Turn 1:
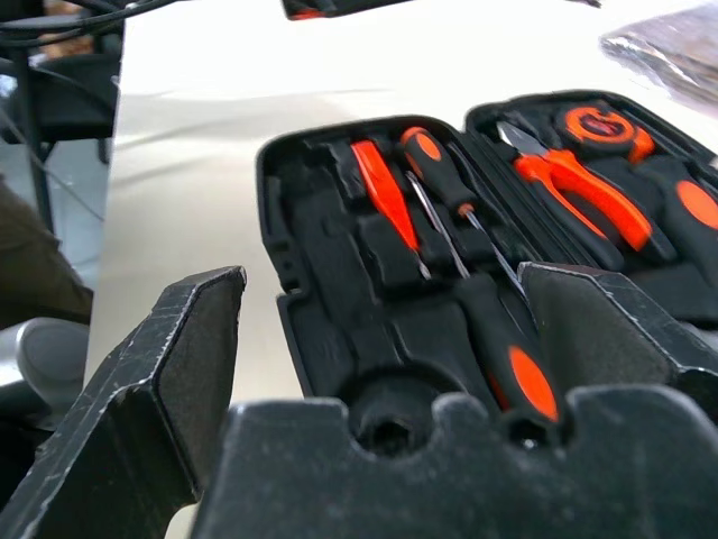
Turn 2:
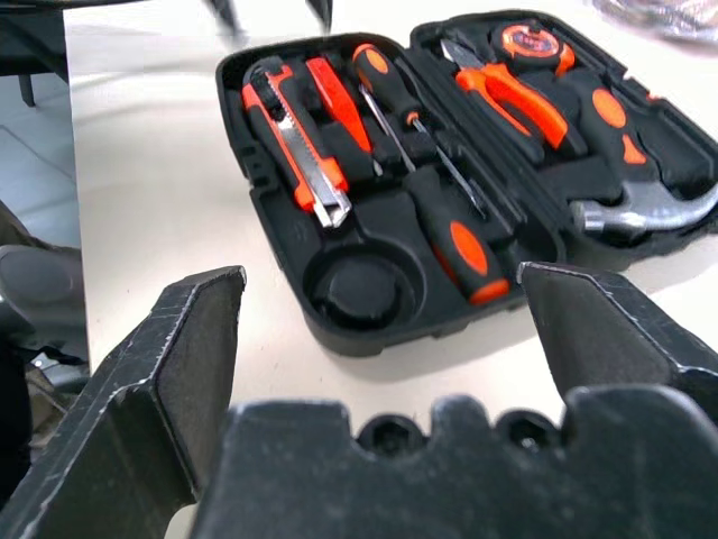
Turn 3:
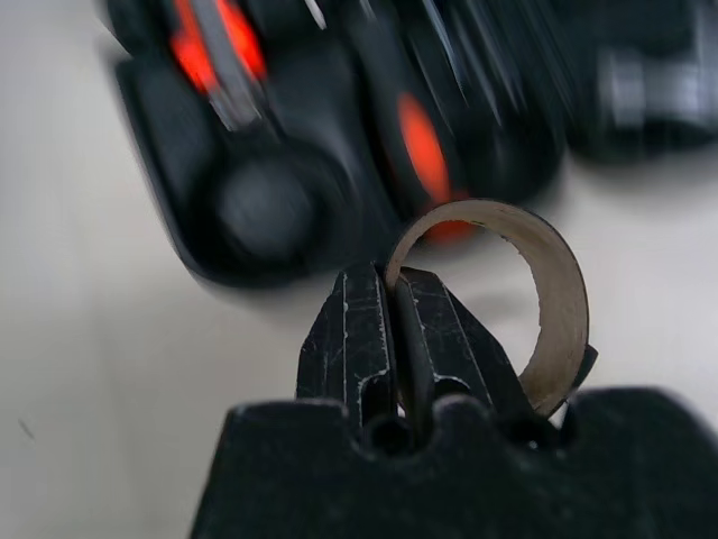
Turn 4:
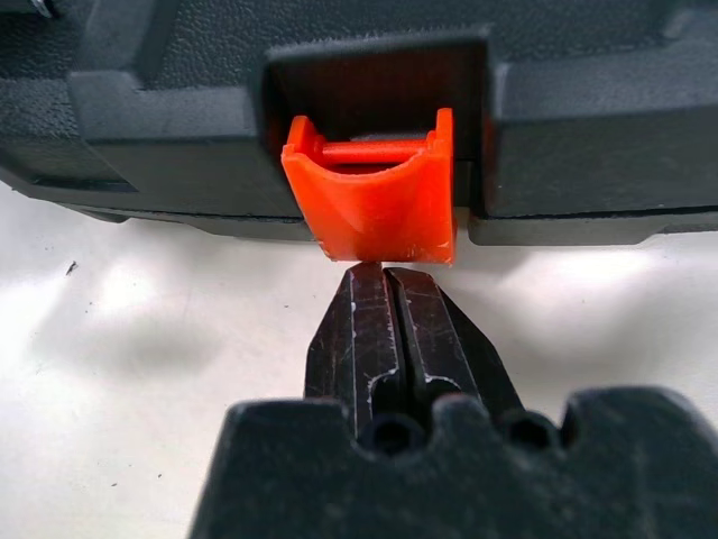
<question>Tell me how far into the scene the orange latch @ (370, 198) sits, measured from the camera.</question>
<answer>75 millimetres</answer>
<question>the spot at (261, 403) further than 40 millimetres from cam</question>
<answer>yes</answer>
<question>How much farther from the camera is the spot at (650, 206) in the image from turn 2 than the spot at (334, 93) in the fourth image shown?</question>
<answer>185 millimetres</answer>
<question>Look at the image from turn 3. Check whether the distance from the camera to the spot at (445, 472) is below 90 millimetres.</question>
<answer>yes</answer>
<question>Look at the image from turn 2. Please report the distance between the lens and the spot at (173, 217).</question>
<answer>258 millimetres</answer>
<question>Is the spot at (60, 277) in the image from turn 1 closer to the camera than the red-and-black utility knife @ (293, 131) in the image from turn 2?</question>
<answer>no</answer>
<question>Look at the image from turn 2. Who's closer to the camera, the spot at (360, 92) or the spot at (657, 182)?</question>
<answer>the spot at (657, 182)</answer>
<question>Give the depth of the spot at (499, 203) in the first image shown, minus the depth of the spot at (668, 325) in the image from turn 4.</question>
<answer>161 millimetres</answer>
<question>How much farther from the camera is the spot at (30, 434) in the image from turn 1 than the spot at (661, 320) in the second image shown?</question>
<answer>283 millimetres</answer>
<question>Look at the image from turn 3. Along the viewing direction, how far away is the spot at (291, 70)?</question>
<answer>168 millimetres</answer>
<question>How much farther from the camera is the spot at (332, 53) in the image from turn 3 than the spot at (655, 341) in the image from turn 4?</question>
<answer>67 millimetres</answer>
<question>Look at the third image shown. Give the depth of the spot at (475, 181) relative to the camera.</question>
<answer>162 millimetres</answer>
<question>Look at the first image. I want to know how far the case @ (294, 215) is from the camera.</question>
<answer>266 millimetres</answer>
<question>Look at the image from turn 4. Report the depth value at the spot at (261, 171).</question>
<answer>77 millimetres</answer>
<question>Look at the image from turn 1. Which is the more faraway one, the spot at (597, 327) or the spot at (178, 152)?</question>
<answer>the spot at (178, 152)</answer>
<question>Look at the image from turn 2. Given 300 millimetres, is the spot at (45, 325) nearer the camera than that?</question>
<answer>no</answer>
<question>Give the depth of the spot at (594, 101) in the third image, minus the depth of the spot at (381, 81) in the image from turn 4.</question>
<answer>97 millimetres</answer>
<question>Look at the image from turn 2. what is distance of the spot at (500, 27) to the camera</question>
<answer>361 millimetres</answer>
